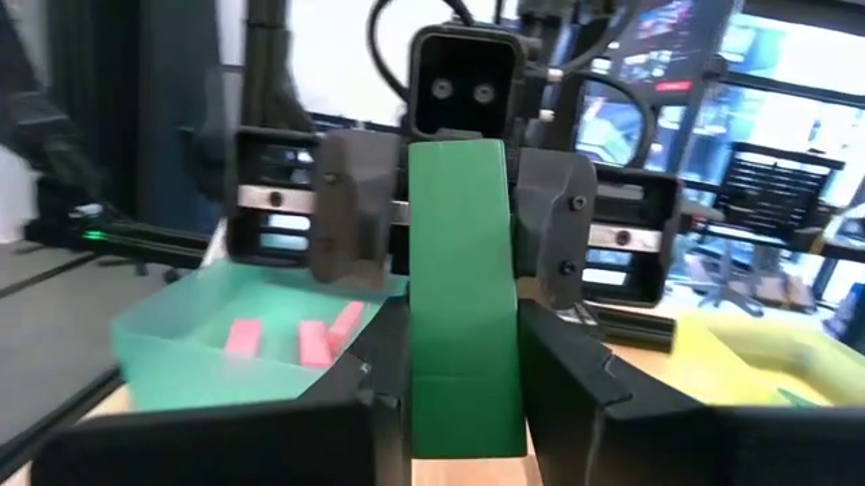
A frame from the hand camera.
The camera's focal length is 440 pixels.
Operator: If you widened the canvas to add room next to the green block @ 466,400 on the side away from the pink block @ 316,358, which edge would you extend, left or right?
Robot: right
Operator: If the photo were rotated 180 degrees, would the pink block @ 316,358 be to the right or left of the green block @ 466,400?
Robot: right
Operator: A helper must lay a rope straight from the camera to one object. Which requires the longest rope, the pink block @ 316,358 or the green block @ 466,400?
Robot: the pink block
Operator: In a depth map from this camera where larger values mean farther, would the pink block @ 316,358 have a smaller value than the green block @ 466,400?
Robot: no
